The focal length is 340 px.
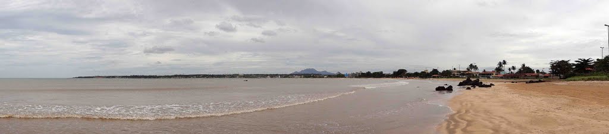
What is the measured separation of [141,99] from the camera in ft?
98.5

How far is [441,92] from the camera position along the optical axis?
38.0 meters

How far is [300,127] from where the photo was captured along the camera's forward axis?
1194 centimetres

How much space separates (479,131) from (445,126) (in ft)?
5.23

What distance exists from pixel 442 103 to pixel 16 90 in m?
64.8

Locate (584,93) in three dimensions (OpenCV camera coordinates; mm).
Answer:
(21330, 1991, 26234)

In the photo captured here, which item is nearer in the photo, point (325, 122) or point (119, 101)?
point (325, 122)

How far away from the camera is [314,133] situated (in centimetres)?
1071

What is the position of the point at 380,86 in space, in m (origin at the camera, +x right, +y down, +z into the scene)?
(13.82, 3.58, 62.84)

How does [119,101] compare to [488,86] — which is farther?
[488,86]

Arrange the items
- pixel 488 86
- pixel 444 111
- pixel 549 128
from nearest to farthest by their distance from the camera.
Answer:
pixel 549 128
pixel 444 111
pixel 488 86

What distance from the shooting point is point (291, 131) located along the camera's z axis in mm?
11094

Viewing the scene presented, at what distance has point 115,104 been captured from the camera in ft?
77.8

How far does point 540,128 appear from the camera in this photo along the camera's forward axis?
9594 millimetres

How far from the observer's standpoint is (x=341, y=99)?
1029 inches

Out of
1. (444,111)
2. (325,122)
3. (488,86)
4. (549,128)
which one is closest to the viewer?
(549,128)

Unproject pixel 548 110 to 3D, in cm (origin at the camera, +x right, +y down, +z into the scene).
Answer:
(995, 177, 1405)

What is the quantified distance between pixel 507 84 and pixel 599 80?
46.0 ft

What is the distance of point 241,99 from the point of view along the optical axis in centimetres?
2908

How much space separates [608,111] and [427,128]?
23.6ft

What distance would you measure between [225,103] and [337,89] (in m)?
29.9

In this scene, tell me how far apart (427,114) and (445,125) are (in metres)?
4.22
